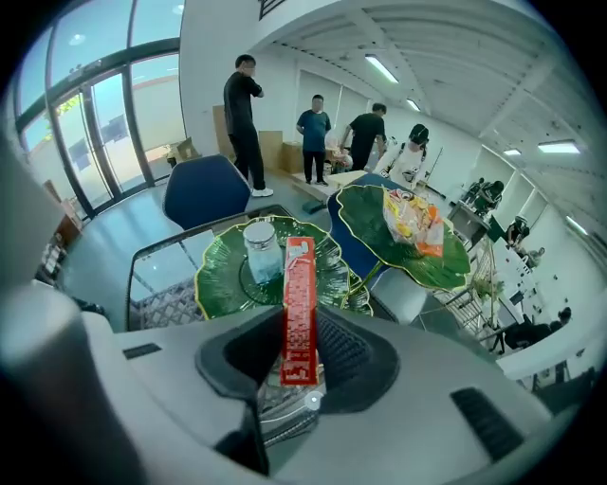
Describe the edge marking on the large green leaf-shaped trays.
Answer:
They have a thin gold-coloured line running along their wavy rims.
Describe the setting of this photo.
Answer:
It is a large, bright indoor room with white walls, ceiling lights and tall glass doors, where several people are standing or working.
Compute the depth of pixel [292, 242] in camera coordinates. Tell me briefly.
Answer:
Somewhere near 136 mm.
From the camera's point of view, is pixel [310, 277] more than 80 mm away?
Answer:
yep
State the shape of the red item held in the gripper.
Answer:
A long, narrow rectangle
